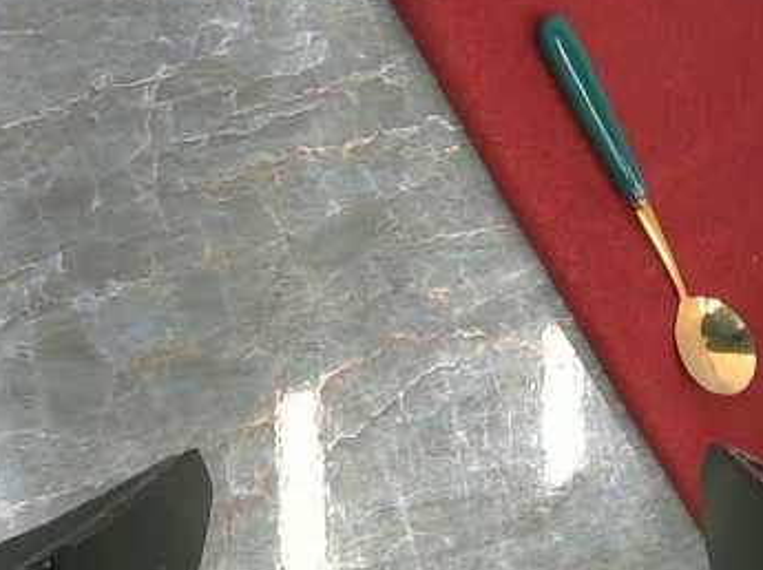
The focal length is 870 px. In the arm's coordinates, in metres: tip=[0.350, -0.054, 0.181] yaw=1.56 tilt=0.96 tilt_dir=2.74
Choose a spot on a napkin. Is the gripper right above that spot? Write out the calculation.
Napkin: pixel (735, 49)
Where the gripper would land: (224, 407)
Error right in the picture ≈ 0.236 m
Error up in the picture ≈ 0.158 m
Picture right, in the arm's axes = (cos(yaw), sin(yaw)) = (cos(1.56), sin(1.56)) = (0.011, 1.000)
Picture up, in the arm's axes = (-sin(yaw), cos(yaw)) = (-1.000, 0.011)
Move = error right × picture right + error up × picture up = 0.236 × (0.011, 1.000) + 0.158 × (-1.000, 0.011) = (-0.155, 0.238) m
New position = tip + move = (0.350, -0.054) + (-0.155, 0.238) = (0.195, 0.184) m
Distance to move = √((-0.155)² + 0.238²) = 0.284 m
Lined up (within 0.02 m)? 0.284 ≥ 0.02, so no
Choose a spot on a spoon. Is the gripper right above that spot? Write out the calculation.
Spoon: pixel (644, 204)
Where the gripper would land: (224, 407)
Error right in the picture ≈ 0.178 m
Error up in the picture ≈ 0.081 m
Picture right, in the arm's axes = (cos(yaw), sin(yaw)) = (cos(1.56), sin(1.56)) = (0.011, 1.000)
Picture up, in the arm's axes = (-sin(yaw), cos(yaw)) = (-1.000, 0.011)
Move = error right × picture right + error up × picture up = 0.178 × (0.011, 1.000) + 0.081 × (-1.000, 0.011) = (-0.079, 0.179) m
New position = tip + move = (0.350, -0.054) + (-0.079, 0.179) = (0.271, 0.125) m
Distance to move = √((-0.079)² + 0.179²) = 0.196 m
Lined up (within 0.02 m)? 0.196 ≥ 0.02, so no
